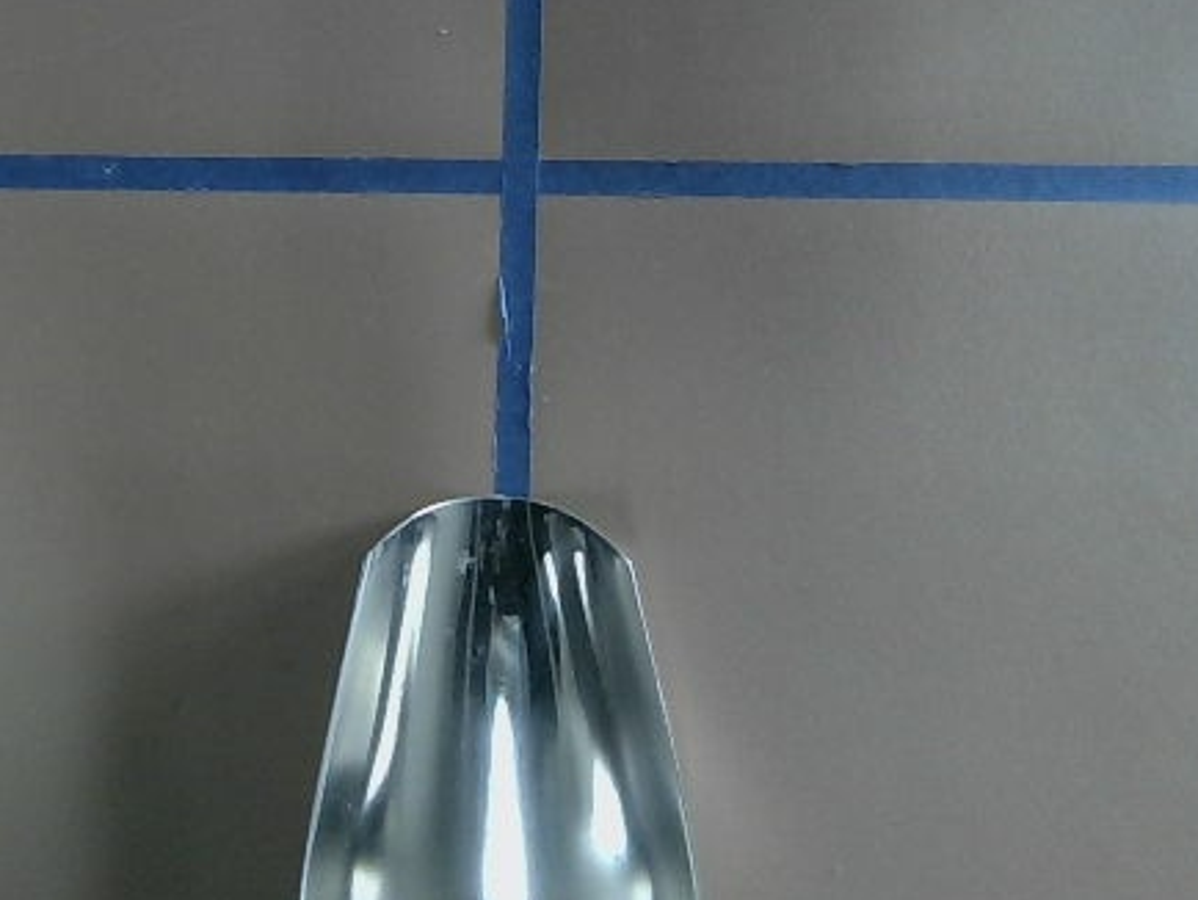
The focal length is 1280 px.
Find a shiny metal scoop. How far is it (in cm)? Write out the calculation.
Location: (498, 818)
Edge pixels: (332, 728), (666, 728)
Span in the image = 666 - 332 = 334 px
Physical span ≈ 8.8 cm
Distance from the camera = focal length × physical span / span in the image = 1280 × 8.8 / 334 = 33.7 cm
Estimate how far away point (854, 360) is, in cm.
35.1
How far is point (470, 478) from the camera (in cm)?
35.8
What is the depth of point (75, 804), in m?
0.363
